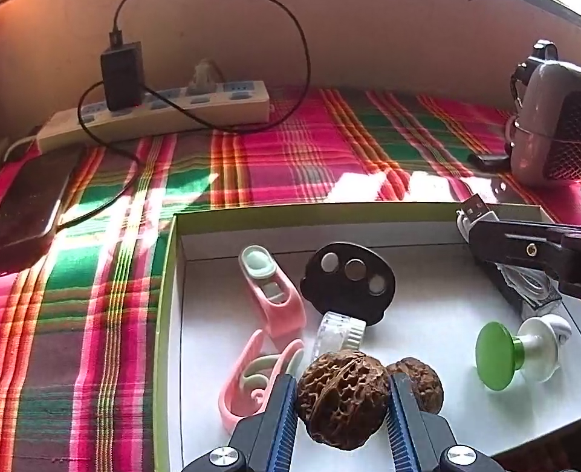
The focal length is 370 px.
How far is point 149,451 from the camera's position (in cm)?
13.2

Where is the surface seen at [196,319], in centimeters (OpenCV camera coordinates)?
(-4.9, 4.1, 18.4)

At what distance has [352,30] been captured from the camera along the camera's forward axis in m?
0.43

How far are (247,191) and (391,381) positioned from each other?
0.643 ft

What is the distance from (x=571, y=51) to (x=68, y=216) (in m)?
0.74

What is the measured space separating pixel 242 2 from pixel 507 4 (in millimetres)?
373

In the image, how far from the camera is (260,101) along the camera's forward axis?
36.1cm

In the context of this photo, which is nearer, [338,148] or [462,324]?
[462,324]

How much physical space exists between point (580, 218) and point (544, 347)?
23.1 cm

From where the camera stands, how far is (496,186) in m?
0.31

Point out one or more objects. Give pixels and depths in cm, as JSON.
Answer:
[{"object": "tray", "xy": [430, 282], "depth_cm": 20.8}]

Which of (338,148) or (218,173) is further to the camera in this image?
(338,148)

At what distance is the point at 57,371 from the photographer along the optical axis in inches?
6.23

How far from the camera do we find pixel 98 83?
0.31 m

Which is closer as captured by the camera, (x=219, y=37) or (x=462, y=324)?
(x=462, y=324)

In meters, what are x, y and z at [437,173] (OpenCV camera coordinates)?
(0.130, -0.059, 0.315)

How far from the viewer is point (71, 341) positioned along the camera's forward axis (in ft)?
0.57

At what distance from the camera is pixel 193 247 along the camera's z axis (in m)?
0.21
